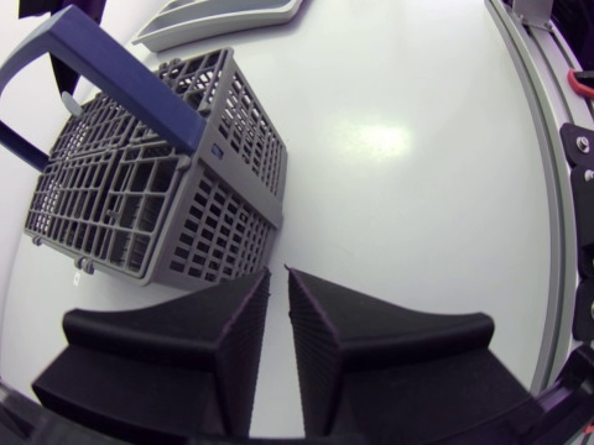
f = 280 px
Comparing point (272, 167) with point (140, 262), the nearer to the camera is point (140, 262).
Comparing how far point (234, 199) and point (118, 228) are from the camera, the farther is point (234, 199).
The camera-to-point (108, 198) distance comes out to 13.1 centimeters.
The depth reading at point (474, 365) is 3.9 centimeters.
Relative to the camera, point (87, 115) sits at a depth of 19.1 centimeters.
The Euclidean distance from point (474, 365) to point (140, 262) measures 12.8 centimeters.
